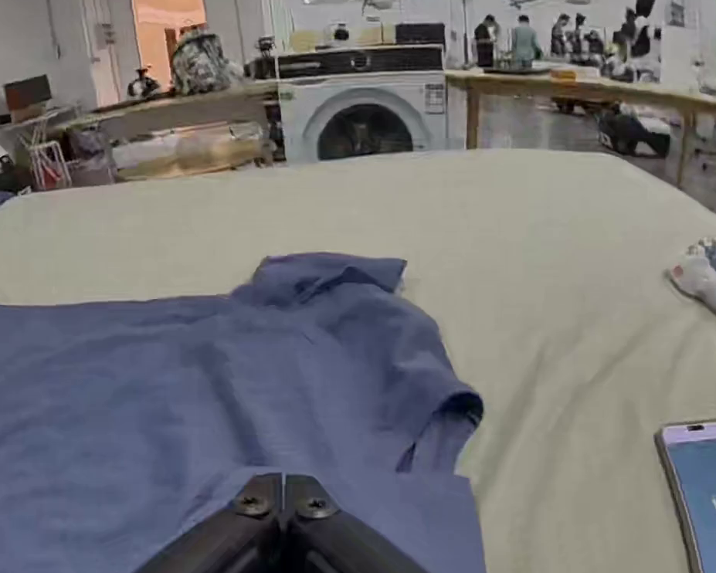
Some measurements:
The additional distance from the camera to the surface at x=110, y=4, beyond the surface at x=531, y=185, is 4145 mm.
In camera coordinates, the sleeve at x=442, y=418 has a depth of 313 mm.
The surface at x=642, y=211 lies at roughly 691 mm from the camera.
The surface at x=646, y=450 is at a depth of 277 mm.
Given the surface at x=538, y=273 and the surface at x=542, y=311, the farther one from the lens is the surface at x=538, y=273.
